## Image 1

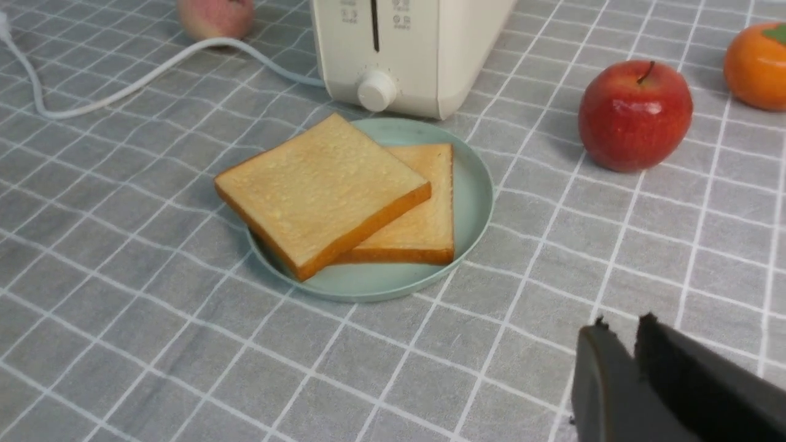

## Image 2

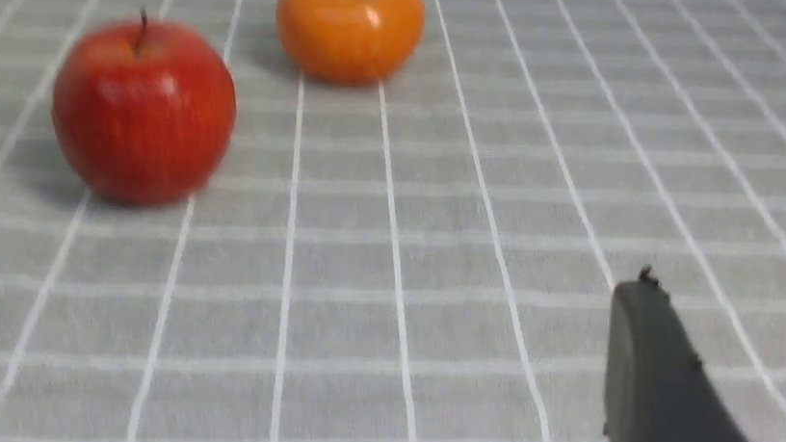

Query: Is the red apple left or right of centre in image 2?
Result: Left
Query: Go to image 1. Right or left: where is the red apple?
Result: Right
